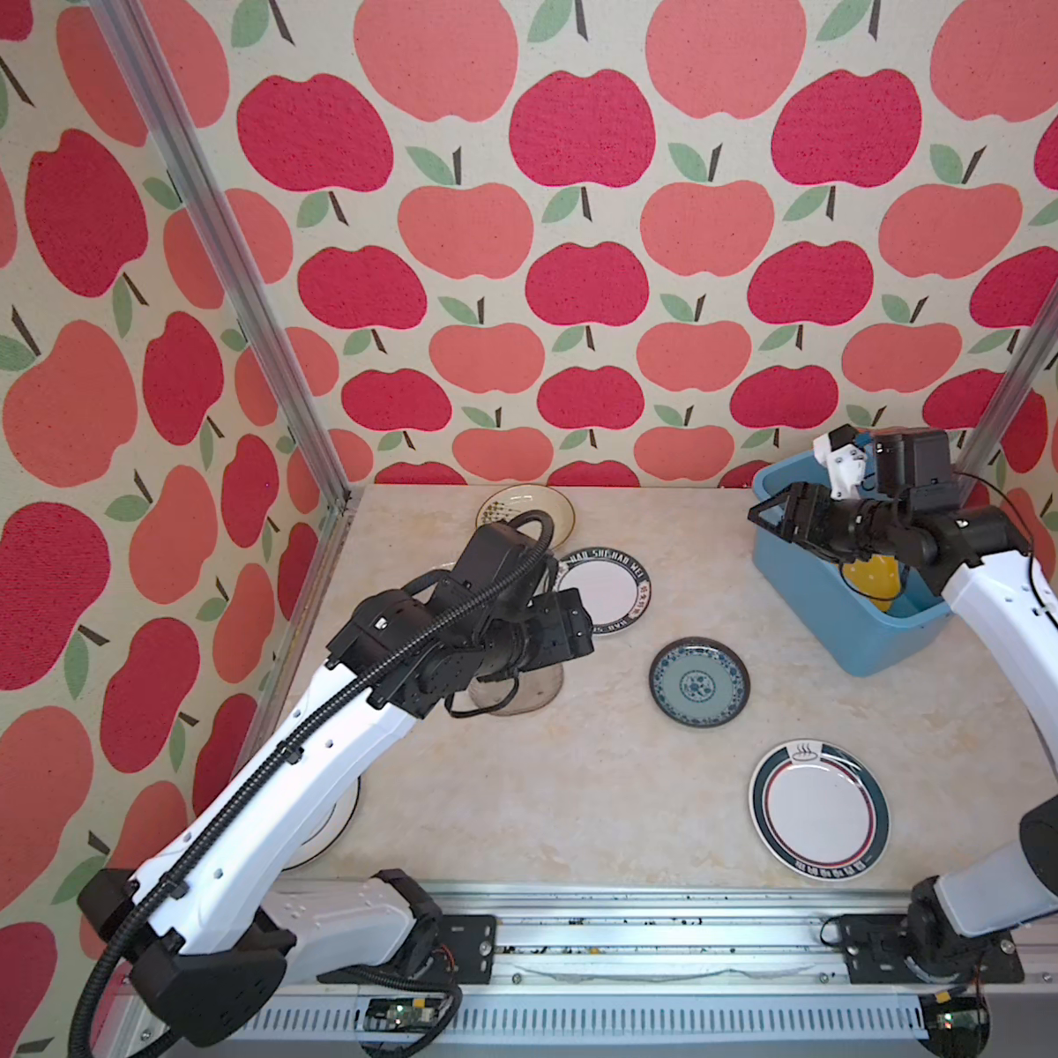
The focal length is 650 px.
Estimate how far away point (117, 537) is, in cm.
71.8
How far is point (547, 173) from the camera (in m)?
0.860
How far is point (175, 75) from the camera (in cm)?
75.8
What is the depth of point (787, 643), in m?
1.029
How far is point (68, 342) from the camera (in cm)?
64.1
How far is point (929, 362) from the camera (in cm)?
106.5
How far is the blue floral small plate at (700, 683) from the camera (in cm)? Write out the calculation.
Real size ≈ 14.6 cm
Endpoints: (700, 637), (700, 729)
Apparent size = 729 - 637 = 92 px
Depth = focal length · real size / apparent size = 650 · 14.6 / 92 = 103.2 cm
